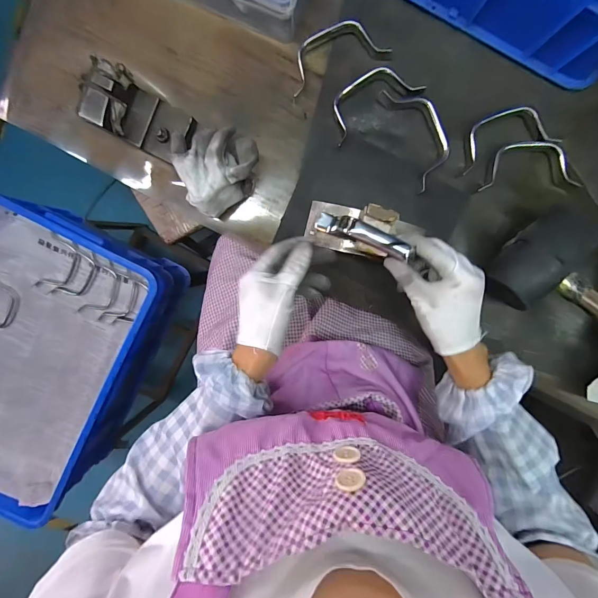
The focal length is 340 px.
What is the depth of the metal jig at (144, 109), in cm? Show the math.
Opposite edges: (80, 80), (191, 139)
True size ≈ 14.5 cm
Size in the image = √((191 − 80)² + (139 − 80)²) = 126 px
Distance = focal length × true size ÷ size in the image = 340 × 14.5 ÷ 126 = 39.1 cm
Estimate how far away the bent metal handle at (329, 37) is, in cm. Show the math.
Opposite edges: (293, 95), (392, 50)
True size ≈ 13.0 cm
Size in the image = √((392 − 293)² + (95 − 50)²) = 109 px
Distance = focal length × true size ÷ size in the image = 340 × 13.0 ÷ 109 = 40.6 cm
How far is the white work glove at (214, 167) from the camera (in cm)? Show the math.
Opposite edges: (215, 130), (216, 218)
True size ≈ 10.6 cm
Size in the image = √((216 − 215)² + (218 − 130)²) = 88 px
Distance = focal length × true size ÷ size in the image = 340 × 10.6 ÷ 88 = 41.0 cm
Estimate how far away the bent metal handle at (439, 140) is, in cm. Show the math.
Opposite edges: (383, 91), (424, 192)
True size ≈ 13.3 cm
Size in the image = √((424 − 383)² + (192 − 91)²) = 109 px
Distance = focal length × true size ÷ size in the image = 340 × 13.3 ÷ 109 = 41.5 cm
